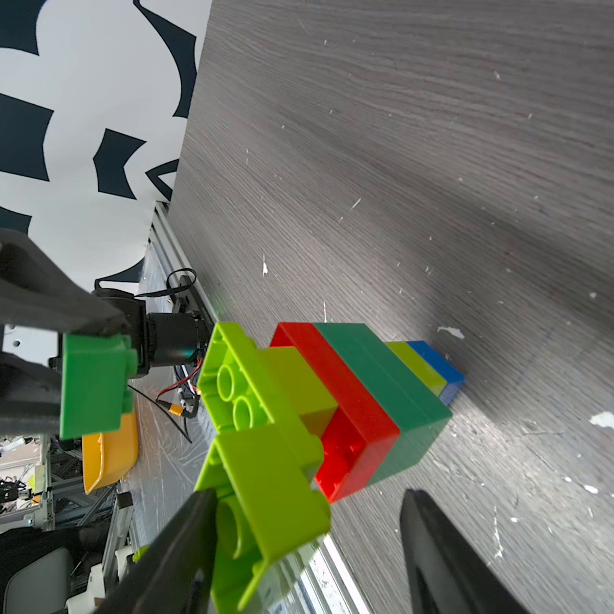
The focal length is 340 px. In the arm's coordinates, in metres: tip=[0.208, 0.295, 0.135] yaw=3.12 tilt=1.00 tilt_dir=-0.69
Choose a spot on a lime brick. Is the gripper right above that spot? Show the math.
Lime brick: at (268, 489)
Spot straight below the gripper: (318, 506)
Offset right in the image ≈ 0.000 m
Offset up in the image ≈ 0.007 m
Image right, in the arm's axes = (cos(yaw), sin(yaw)) = (cos(3.12), sin(3.12)) = (-1.000, 0.022)
Image up, in the arm's axes = (-sin(yaw), cos(yaw)) = (-0.022, -1.000)
Move = offset right × image right + offset up × image up = 0.000 × (-1.000, 0.022) + 0.007 × (-0.022, -1.000) = (0.000, -0.007) m
Goal = tip + move = (0.208, 0.295) + (0.000, -0.007) = (0.208, 0.288) m
Length of the move = √(0.000² + (-0.007)²) = 0.007 m
Lined up (within 0.02 m)? 0.007 < 0.02, so yes
